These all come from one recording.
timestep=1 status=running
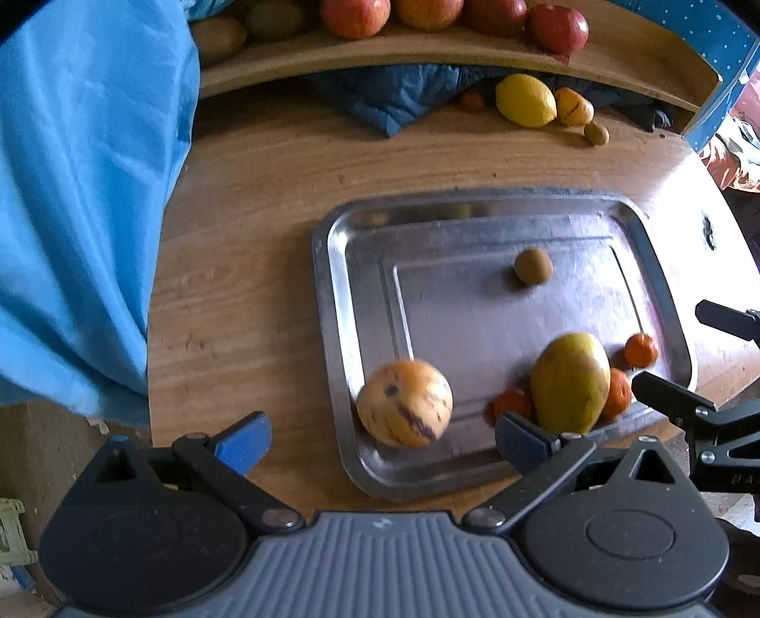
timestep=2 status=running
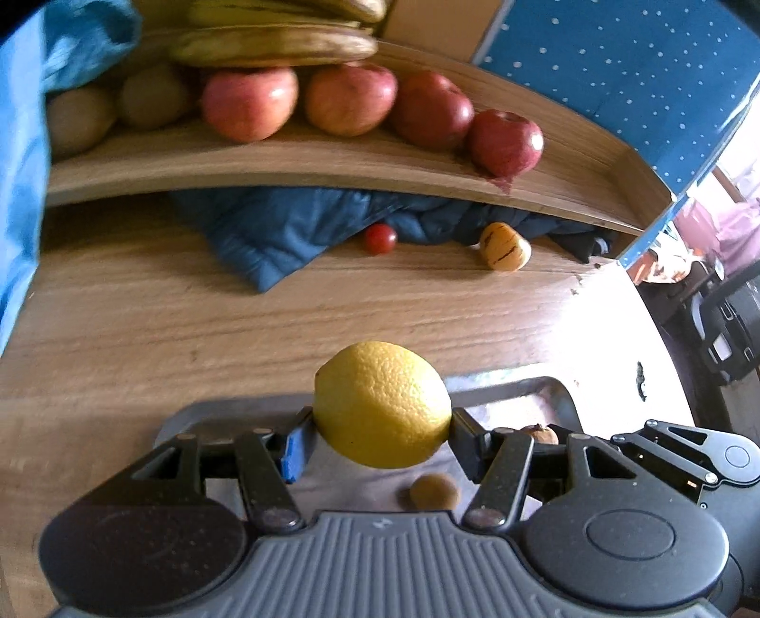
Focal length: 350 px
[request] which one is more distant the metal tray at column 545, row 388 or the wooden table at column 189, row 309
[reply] The metal tray
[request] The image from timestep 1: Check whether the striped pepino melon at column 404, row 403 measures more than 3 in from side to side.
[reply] No
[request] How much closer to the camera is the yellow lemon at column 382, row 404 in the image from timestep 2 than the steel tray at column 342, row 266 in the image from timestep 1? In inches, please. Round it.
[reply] 5 in
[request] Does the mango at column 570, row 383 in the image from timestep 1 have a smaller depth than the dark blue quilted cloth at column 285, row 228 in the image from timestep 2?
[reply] Yes
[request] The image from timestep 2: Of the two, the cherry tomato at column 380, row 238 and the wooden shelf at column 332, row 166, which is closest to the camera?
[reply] The wooden shelf
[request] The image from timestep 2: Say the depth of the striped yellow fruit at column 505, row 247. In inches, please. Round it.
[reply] ~11 in
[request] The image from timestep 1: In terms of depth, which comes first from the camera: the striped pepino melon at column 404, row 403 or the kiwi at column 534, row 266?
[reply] The striped pepino melon
